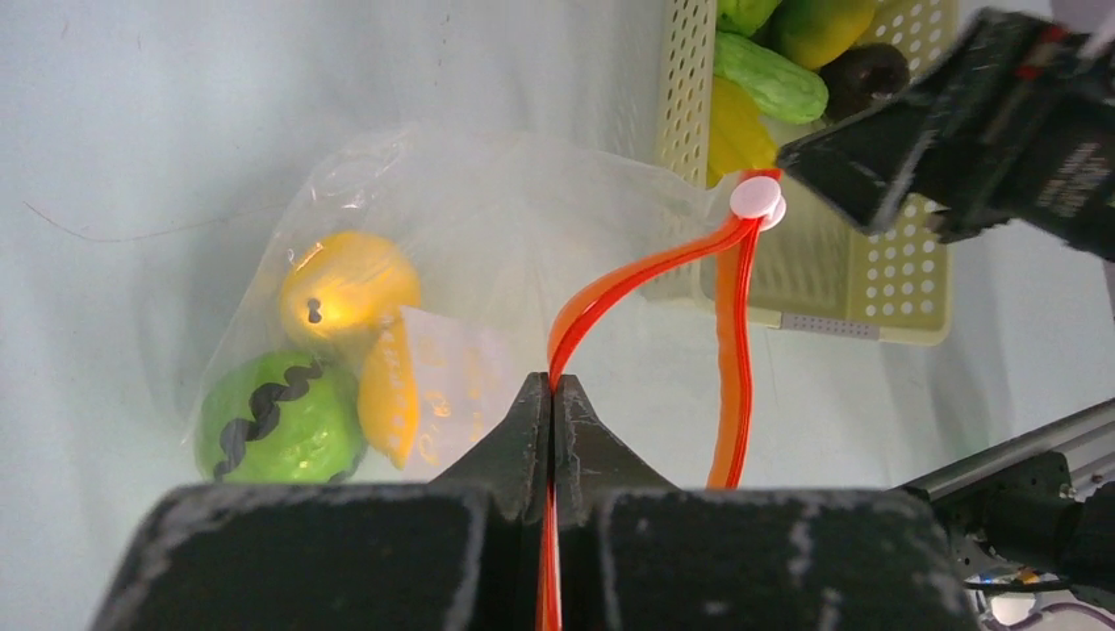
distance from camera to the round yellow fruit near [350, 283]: 287 millimeters
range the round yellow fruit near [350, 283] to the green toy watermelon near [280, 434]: 80 millimeters
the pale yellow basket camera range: 465 millimeters
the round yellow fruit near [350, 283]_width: 74 millimeters
